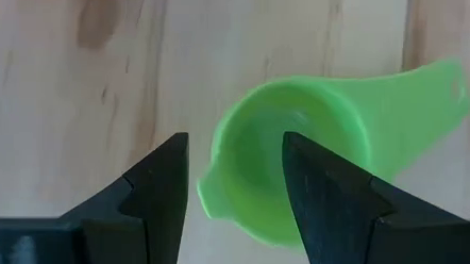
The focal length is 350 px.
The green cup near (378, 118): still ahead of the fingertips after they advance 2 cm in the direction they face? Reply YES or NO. YES
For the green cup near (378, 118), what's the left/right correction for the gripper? About 2.3 in to the right.
